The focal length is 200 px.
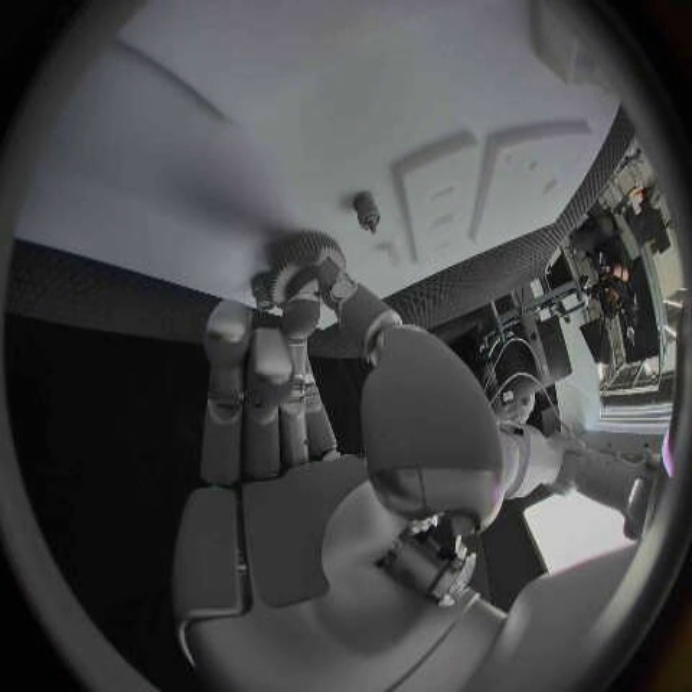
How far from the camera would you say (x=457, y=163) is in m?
0.085

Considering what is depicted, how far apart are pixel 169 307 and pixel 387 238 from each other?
20.7 cm

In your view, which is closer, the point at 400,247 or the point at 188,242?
the point at 188,242

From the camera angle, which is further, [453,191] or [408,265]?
[408,265]

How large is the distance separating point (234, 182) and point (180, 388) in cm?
25.6

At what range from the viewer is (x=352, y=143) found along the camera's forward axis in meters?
0.074

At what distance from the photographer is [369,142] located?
2.94 inches

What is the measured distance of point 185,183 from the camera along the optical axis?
0.206ft

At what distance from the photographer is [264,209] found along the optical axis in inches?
3.81

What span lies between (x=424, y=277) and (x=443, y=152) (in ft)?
0.549

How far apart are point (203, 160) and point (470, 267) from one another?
12.35 inches

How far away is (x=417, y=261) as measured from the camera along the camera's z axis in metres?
0.196

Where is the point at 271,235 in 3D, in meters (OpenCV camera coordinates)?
(-0.045, -0.058, 0.116)

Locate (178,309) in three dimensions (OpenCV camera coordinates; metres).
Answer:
(-0.158, -0.029, 0.150)

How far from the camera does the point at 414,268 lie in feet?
0.690

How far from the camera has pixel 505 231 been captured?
0.163m

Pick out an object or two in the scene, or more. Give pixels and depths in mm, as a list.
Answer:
- short peg (368, 212): 103 mm
- gear (300, 258): 122 mm

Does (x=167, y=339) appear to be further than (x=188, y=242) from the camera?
Yes
